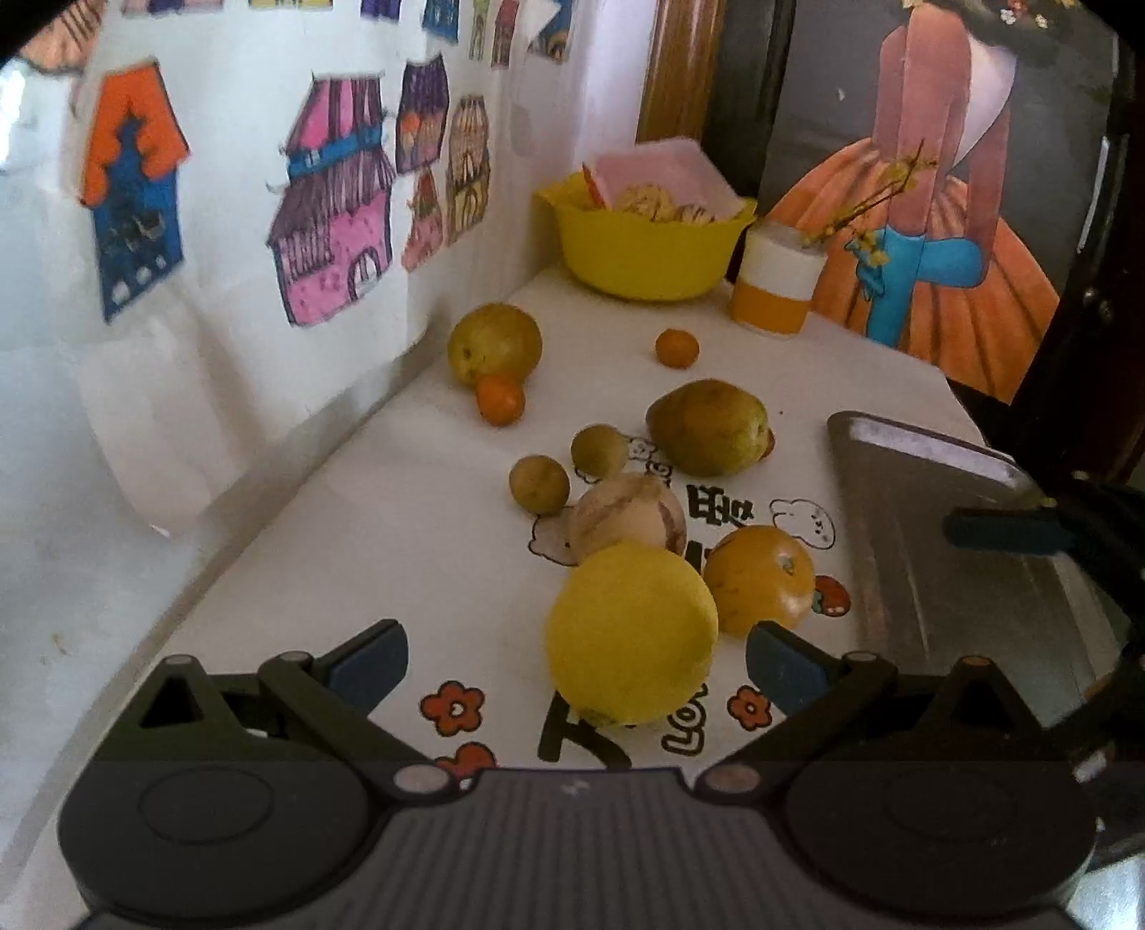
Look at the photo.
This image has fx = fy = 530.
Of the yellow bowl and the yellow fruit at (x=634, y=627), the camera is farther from the yellow bowl.
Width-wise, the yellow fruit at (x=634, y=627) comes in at 4.9 centimetres.
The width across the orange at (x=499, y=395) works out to 2.7 centimetres.
